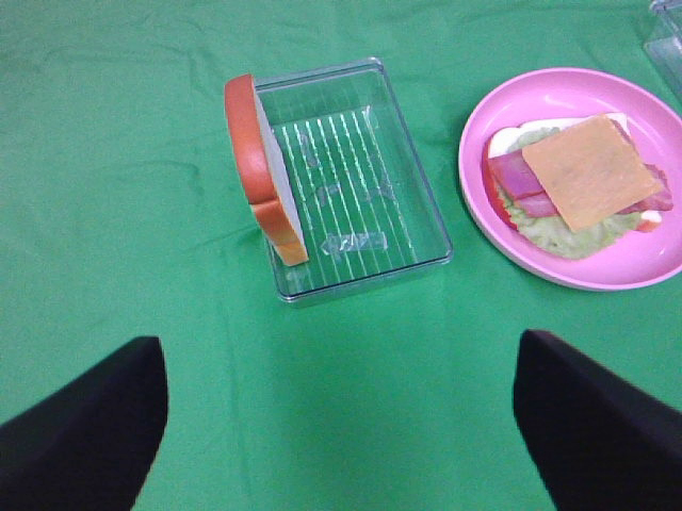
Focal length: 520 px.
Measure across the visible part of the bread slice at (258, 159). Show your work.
Real size ~ 14.5 cm
Edges: (236, 78), (288, 265)
Size in the image = sqrt((288 - 236)**2 + (265 - 78)**2) = 194 px
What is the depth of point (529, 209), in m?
0.424
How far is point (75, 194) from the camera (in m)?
0.451
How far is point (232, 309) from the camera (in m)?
0.414
